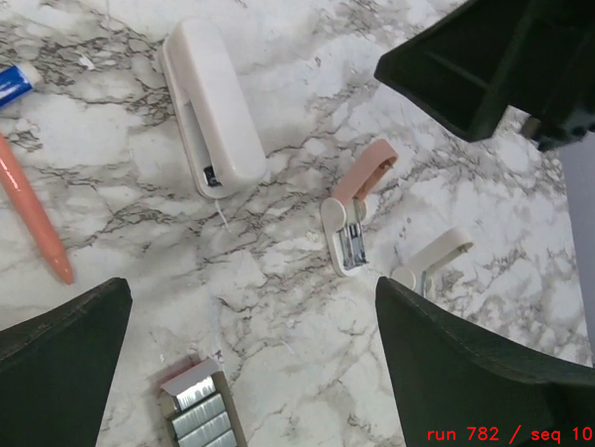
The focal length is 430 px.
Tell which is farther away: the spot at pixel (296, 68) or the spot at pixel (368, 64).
The spot at pixel (368, 64) is the farther one.
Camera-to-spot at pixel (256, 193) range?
It's 30.7 centimetres away.
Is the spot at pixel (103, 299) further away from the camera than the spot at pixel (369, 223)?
no
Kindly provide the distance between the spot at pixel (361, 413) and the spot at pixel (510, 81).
Around 27.3 centimetres, point to point.
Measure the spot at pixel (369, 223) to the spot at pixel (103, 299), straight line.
They're about 28.5 centimetres apart.
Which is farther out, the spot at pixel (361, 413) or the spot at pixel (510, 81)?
The spot at pixel (361, 413) is the more distant one.
